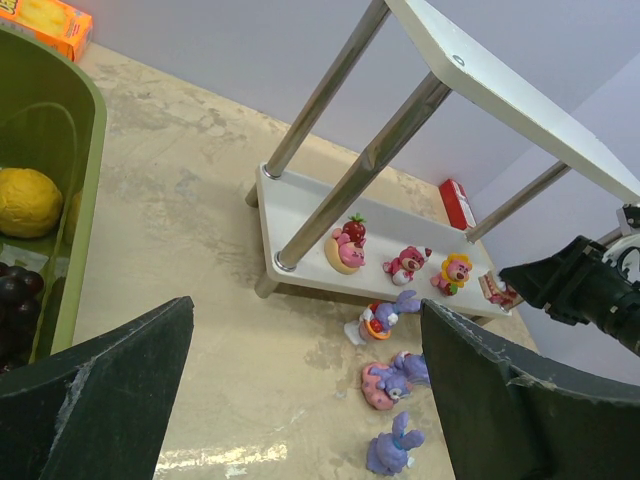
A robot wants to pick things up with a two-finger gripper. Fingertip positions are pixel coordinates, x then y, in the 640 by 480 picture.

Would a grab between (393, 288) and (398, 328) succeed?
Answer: Yes

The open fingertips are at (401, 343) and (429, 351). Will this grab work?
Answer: No

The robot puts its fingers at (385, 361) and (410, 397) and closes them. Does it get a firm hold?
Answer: Yes

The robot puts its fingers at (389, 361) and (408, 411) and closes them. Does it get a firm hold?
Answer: Yes

